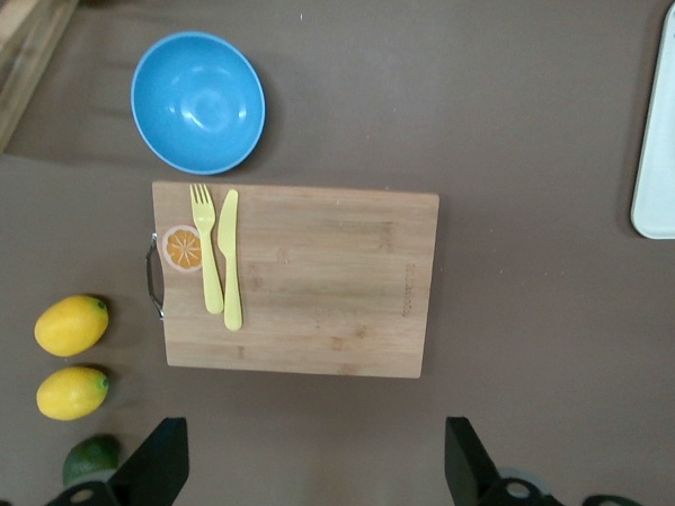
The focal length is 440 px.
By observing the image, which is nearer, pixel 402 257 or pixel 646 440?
pixel 402 257

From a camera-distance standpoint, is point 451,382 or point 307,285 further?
point 451,382

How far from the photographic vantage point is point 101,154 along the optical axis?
0.51 metres

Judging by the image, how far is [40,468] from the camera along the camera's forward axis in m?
0.63

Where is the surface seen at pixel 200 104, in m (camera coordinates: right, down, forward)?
(-0.149, -0.161, 0.477)

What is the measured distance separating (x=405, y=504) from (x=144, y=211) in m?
0.54

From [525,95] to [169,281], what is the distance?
1.518 ft

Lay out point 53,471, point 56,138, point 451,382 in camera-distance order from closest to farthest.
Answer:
1. point 56,138
2. point 451,382
3. point 53,471

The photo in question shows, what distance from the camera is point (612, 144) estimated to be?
487 mm

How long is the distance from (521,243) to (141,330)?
489mm

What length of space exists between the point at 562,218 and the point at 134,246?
0.52 m

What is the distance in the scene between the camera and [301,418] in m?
0.59

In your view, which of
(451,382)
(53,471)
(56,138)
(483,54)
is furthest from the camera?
(53,471)

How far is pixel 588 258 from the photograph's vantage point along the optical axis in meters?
0.52

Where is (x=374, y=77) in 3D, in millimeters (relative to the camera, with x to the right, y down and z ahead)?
(40, -191, 476)

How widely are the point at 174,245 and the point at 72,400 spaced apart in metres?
0.23

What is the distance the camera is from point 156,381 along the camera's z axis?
0.58m

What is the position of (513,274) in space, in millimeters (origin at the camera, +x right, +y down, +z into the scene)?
(216, 26, 530)

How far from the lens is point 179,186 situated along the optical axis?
0.50m

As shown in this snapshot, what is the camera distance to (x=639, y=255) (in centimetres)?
51.9

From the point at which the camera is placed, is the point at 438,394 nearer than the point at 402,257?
No

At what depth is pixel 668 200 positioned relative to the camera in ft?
1.64

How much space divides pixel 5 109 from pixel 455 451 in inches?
22.57
